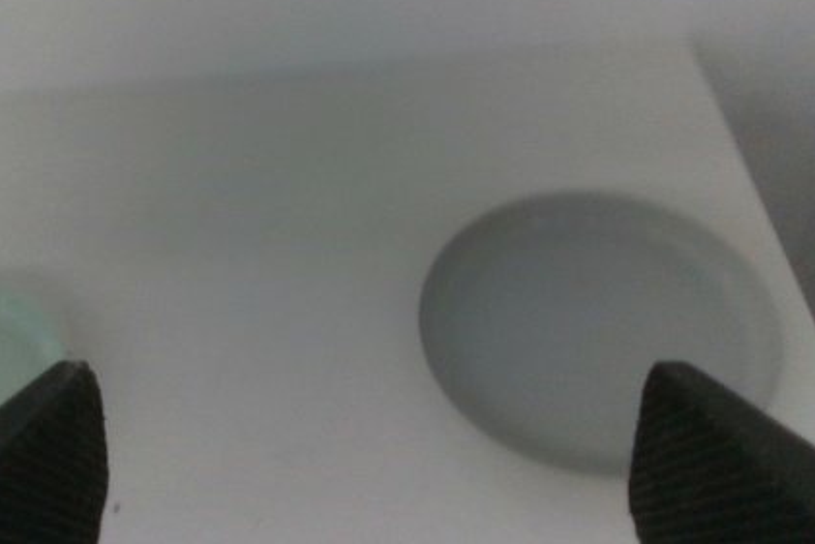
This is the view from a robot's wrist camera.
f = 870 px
would 20 centimeters of forward travel leave the gripper short of the grey bowl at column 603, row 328
Yes or no?
=> yes
On which side, left or right, of the fingers is the grey bowl?
=> right
